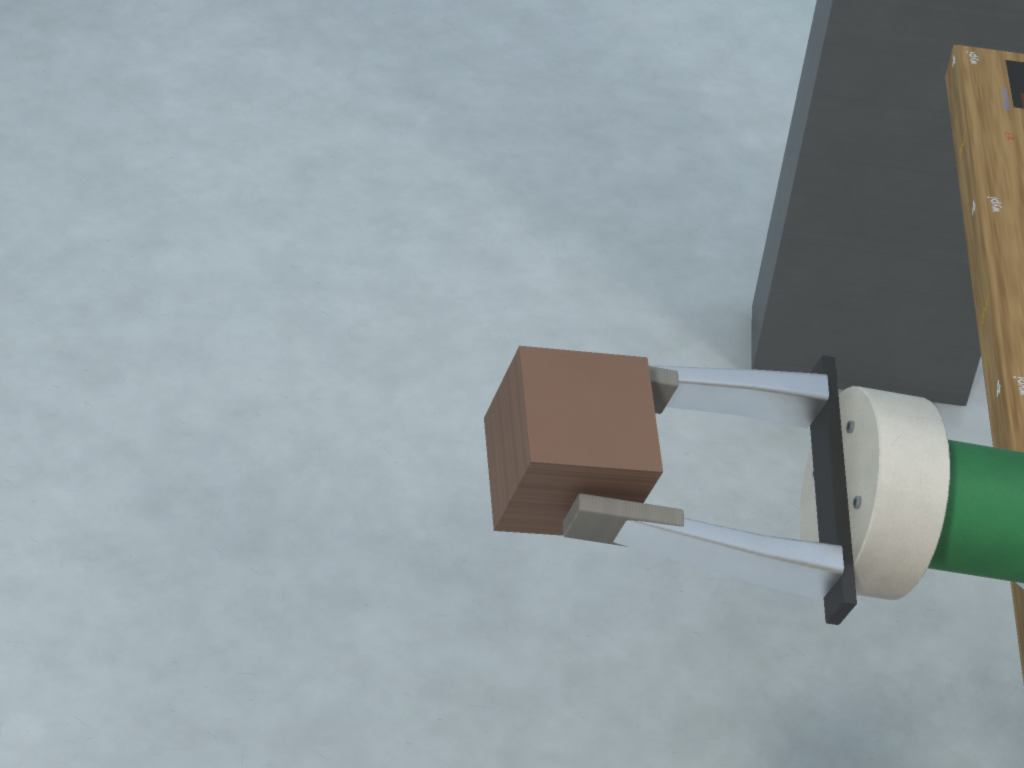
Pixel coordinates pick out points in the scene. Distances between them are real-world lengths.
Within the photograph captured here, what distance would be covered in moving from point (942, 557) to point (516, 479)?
0.172 m

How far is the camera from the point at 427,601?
7.202 feet

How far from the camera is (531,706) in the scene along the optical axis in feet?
6.883

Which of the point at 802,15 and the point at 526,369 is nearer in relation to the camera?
the point at 526,369

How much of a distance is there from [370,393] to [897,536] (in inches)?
64.76

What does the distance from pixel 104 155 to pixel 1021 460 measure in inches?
80.58

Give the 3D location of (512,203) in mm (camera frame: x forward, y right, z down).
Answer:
(2770, 1, -225)

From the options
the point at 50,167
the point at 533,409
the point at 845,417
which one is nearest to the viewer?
the point at 533,409

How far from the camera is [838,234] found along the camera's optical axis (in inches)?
94.79

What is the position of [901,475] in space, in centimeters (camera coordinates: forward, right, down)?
(82.5, 14.4, 3.4)

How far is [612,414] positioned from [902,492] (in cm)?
11.2

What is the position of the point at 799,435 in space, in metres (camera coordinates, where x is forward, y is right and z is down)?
(2.464, 0.319, 0.057)

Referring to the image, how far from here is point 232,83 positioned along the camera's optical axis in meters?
2.926

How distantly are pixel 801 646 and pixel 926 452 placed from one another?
1.396 m

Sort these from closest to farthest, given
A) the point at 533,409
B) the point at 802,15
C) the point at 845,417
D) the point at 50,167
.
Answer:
the point at 533,409, the point at 845,417, the point at 50,167, the point at 802,15

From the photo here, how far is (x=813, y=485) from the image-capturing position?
0.886 m

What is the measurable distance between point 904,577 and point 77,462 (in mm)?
1582

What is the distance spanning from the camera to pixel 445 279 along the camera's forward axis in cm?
262.8

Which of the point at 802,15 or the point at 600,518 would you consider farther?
the point at 802,15

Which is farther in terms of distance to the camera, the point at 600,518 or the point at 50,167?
the point at 50,167

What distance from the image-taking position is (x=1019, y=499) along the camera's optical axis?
2.791 feet

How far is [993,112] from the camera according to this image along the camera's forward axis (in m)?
1.519

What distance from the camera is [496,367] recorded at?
2504 millimetres
